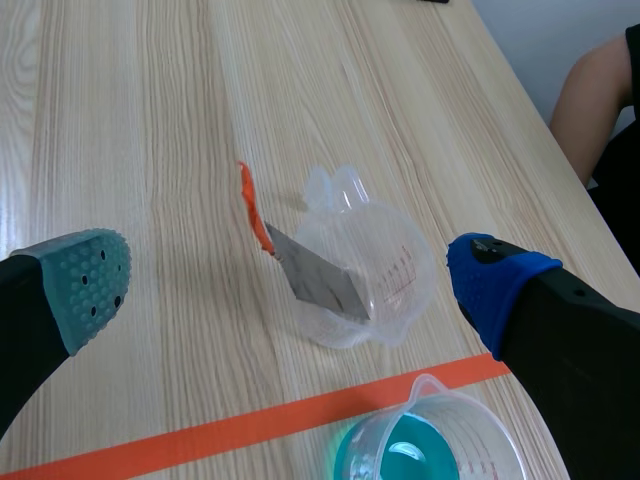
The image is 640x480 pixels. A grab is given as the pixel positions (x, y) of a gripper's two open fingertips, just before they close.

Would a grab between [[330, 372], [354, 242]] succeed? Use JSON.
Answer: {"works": false, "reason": "slips"}

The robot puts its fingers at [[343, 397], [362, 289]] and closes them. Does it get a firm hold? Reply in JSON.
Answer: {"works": false, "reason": "slips"}

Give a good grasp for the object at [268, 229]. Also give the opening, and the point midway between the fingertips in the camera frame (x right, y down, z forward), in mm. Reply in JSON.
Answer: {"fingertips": [[320, 251], [390, 358]], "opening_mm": 89, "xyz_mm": [19, 46, 276]}

